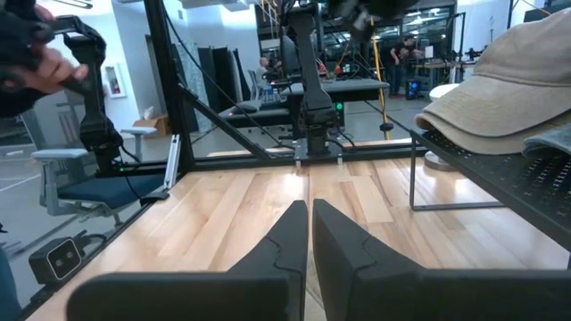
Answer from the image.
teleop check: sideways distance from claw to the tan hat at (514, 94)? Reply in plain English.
The lateral offset of the tan hat at (514, 94) from the gripper fingertips is 0.249 metres right.
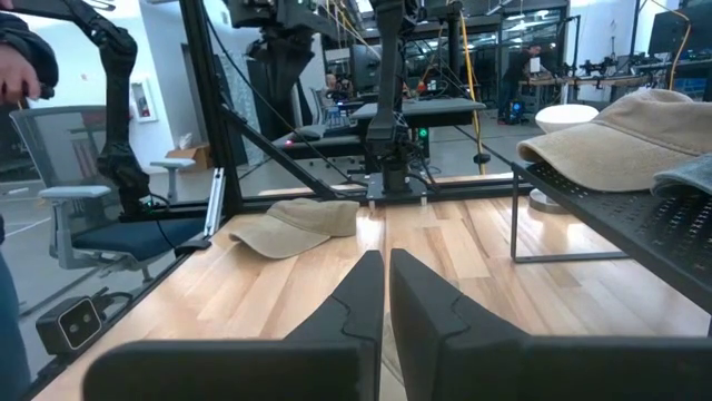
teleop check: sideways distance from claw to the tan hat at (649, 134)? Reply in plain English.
The lateral offset of the tan hat at (649, 134) from the gripper fingertips is 0.252 metres right.
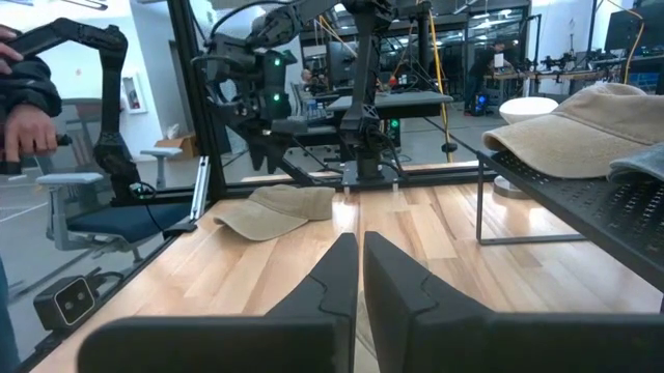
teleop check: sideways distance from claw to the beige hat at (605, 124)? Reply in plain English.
The lateral offset of the beige hat at (605, 124) from the gripper fingertips is 0.252 metres right.
